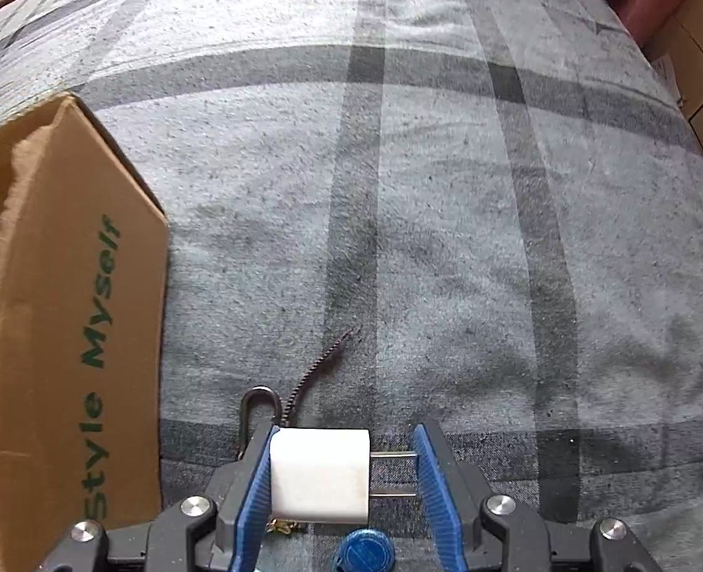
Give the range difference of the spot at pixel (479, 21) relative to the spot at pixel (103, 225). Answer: That's about 17.3 cm.
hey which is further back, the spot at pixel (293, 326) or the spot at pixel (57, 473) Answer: The spot at pixel (293, 326), it's more distant.
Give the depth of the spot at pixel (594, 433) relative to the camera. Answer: Roughly 17.4 cm from the viewpoint.
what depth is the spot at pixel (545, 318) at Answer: Somewhere near 20.1 cm.
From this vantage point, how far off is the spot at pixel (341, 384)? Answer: 19.0 cm from the camera.
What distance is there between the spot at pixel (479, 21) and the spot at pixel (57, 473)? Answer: Roughly 46.9 cm in a straight line.
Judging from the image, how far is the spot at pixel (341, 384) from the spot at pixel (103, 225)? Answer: approx 13.8 cm
